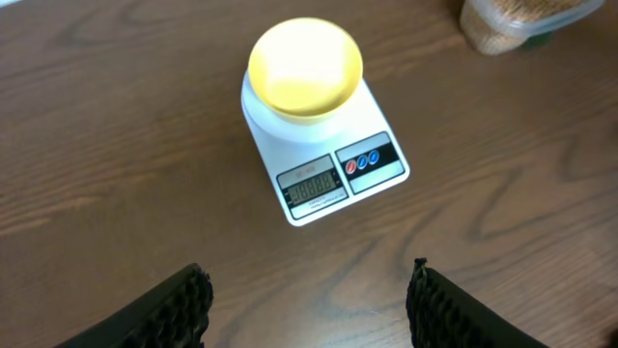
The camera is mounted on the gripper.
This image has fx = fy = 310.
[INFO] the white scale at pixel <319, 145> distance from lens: 14.3 in
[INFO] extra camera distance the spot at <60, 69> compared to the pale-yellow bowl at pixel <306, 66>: 2.3 in
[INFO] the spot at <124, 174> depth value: 15.0 in
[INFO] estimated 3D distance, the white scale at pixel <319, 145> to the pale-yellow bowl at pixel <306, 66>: 3.7 in
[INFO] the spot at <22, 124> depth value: 15.8 in
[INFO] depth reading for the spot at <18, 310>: 13.3 in
